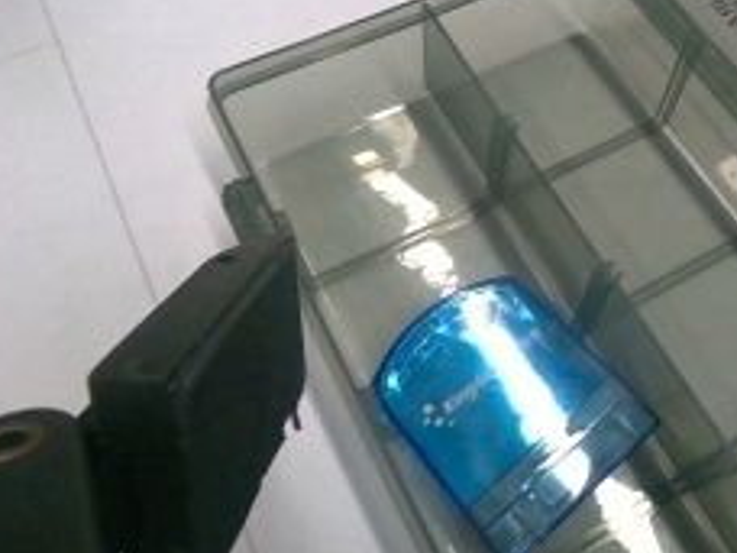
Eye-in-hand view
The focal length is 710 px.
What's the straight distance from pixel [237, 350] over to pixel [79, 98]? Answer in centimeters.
19.8

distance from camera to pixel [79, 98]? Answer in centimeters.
24.8

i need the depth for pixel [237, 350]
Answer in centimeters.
8.0

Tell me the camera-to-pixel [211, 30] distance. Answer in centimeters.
25.5

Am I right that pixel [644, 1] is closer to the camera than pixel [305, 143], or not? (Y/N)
Y

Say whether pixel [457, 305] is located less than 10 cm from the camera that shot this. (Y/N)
N

